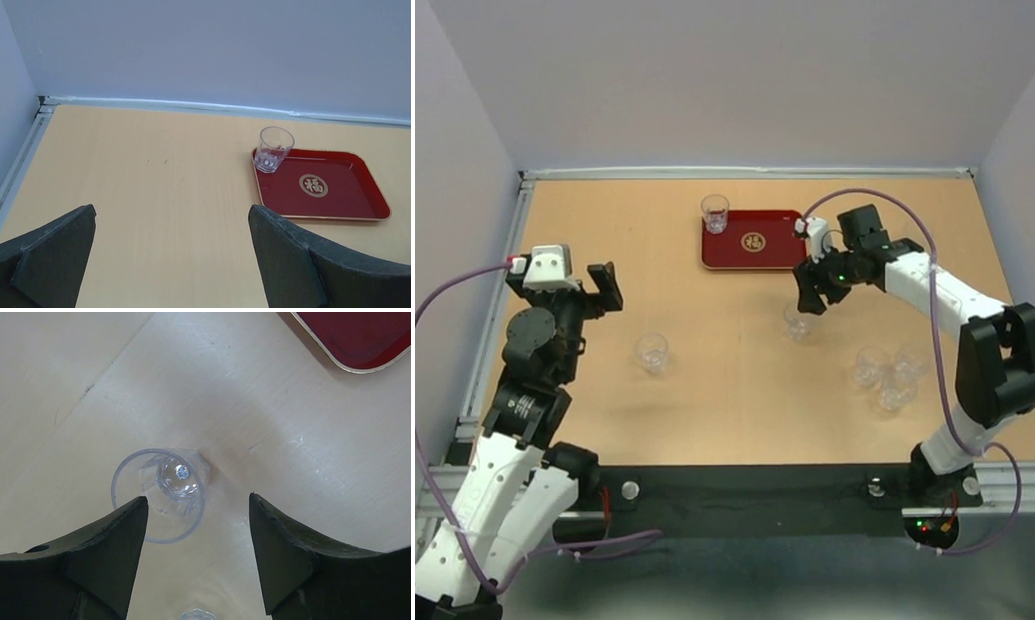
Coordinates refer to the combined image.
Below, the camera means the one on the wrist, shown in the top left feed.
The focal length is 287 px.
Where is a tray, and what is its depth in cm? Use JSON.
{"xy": [346, 196], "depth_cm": 53.8}
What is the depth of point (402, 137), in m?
0.671
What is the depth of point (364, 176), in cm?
56.6
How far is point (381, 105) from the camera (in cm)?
69.6
